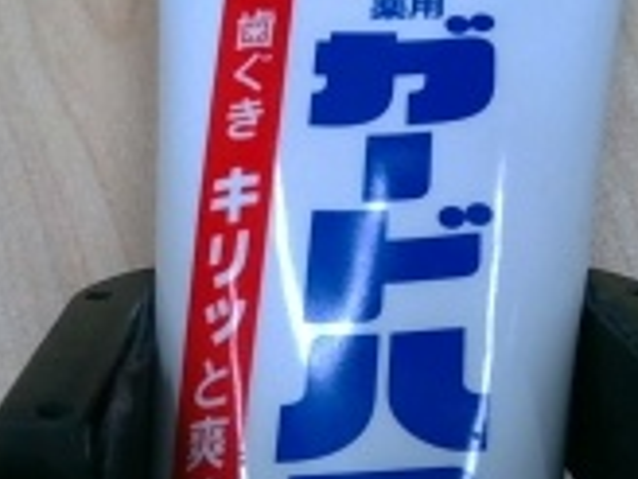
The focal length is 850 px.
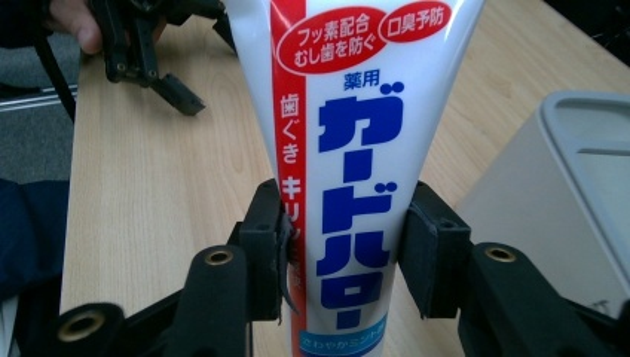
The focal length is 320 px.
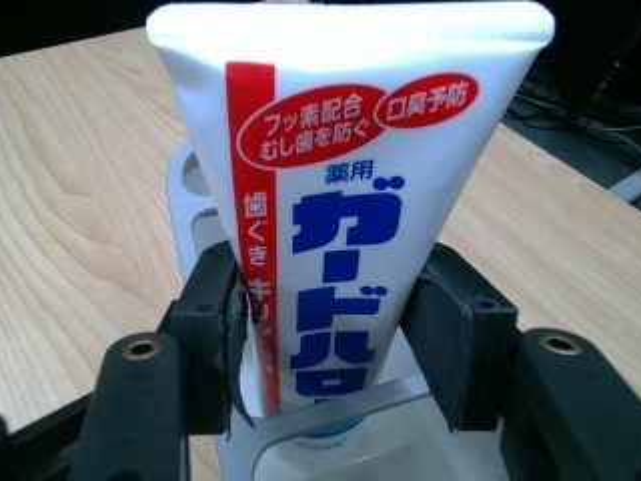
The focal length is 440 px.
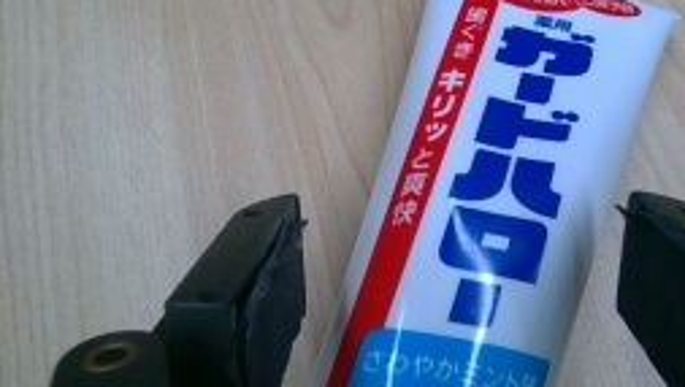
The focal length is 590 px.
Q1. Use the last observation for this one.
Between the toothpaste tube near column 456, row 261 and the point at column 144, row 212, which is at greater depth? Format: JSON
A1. {"result": "point at column 144, row 212"}

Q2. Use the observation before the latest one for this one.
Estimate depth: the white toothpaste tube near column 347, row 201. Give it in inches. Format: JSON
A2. {"result_in": 2.7}

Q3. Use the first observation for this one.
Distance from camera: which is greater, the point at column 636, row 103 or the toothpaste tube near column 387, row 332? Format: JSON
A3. {"result": "point at column 636, row 103"}

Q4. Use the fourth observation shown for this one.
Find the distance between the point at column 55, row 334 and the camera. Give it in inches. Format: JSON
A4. {"result_in": 5.2}

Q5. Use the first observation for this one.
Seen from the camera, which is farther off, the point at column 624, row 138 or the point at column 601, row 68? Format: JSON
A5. {"result": "point at column 624, row 138"}

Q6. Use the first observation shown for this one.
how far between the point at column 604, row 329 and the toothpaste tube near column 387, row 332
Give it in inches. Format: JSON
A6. {"result_in": 0.9}

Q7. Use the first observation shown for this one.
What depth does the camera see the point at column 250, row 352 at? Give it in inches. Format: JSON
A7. {"result_in": 3.0}

